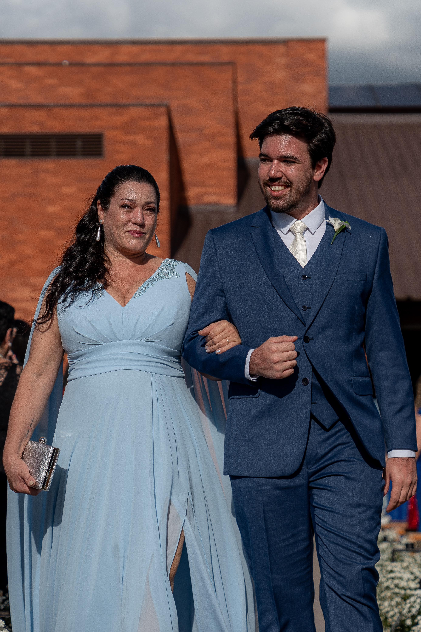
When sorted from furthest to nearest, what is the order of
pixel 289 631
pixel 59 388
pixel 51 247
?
pixel 51 247, pixel 59 388, pixel 289 631

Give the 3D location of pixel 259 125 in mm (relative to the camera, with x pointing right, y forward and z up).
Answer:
(202, 2734, 787)

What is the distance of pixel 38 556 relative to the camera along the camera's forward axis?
118 inches

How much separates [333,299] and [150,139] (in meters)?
7.83

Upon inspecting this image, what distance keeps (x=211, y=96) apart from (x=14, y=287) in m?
4.49

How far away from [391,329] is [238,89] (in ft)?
36.8

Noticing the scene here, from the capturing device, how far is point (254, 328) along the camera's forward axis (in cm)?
262

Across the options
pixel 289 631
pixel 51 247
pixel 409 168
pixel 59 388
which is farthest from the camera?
pixel 409 168

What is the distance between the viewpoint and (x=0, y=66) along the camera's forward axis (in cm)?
1152

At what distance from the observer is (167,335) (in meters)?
2.89

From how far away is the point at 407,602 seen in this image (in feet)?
13.1

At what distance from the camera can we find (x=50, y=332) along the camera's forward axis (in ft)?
9.70

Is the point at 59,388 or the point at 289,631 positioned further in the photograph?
the point at 59,388

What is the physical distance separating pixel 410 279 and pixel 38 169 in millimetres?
5838

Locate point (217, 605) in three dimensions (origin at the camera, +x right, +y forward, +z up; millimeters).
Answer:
(30, 2709, -1186)

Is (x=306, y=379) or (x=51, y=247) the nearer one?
(x=306, y=379)

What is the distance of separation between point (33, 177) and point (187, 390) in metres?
7.71

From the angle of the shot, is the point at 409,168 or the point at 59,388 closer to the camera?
the point at 59,388

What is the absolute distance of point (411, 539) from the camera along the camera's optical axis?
5730 millimetres

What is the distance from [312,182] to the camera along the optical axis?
2.69 metres

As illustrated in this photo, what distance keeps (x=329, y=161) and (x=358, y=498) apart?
1.35m

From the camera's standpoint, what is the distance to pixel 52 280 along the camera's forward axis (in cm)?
308

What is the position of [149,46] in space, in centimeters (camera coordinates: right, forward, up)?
(-120, 1307, 534)
